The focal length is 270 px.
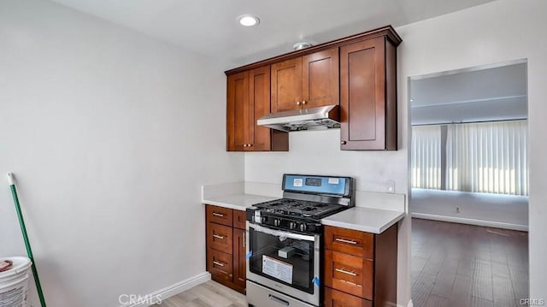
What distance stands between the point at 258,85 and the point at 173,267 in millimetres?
2105

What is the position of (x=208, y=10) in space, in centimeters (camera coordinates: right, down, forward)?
(-50, -110, 209)

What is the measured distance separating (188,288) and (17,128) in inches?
81.3

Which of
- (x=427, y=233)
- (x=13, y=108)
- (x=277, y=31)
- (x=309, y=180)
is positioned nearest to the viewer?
(x=13, y=108)

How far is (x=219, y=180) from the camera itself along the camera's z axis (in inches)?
128

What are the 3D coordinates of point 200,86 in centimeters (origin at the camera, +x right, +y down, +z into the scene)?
(-82, -75, 304)

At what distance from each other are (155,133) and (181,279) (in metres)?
1.52

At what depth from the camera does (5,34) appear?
1795 millimetres

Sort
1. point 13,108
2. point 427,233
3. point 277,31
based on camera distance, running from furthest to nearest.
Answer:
point 427,233, point 277,31, point 13,108

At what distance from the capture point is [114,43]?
2338mm

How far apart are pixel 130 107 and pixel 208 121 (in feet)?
2.85

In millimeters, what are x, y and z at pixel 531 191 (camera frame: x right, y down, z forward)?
(1787, 261, 1884)

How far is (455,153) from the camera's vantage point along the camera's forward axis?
20.1 feet

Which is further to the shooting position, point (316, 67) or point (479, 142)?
point (479, 142)

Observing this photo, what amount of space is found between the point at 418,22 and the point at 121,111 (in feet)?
8.73

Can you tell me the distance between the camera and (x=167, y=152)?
272 centimetres

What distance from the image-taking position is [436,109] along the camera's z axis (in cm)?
576

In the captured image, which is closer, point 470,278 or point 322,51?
point 322,51

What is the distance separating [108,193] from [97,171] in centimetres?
21

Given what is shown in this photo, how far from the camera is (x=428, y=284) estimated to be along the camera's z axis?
3043mm

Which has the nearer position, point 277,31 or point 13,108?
point 13,108

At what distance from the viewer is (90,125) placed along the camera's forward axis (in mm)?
2188

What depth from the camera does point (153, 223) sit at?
8.55ft
